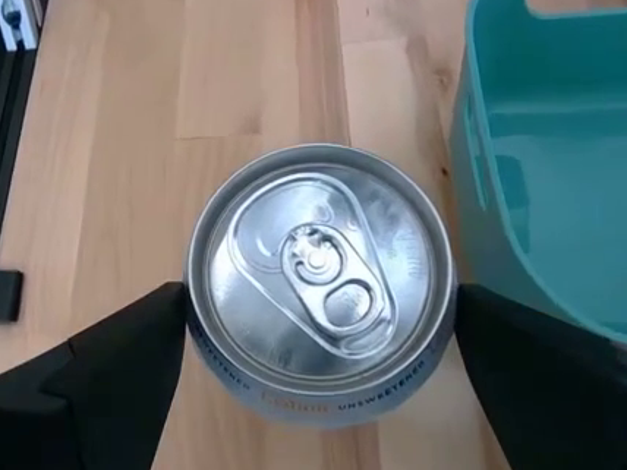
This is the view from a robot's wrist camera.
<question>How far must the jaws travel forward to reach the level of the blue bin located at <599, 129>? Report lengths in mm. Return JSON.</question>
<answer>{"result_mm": 136}</answer>
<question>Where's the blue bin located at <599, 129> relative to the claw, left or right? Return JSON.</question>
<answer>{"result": "right"}</answer>
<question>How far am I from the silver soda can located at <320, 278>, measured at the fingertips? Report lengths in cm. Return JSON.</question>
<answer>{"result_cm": 1.1}</answer>
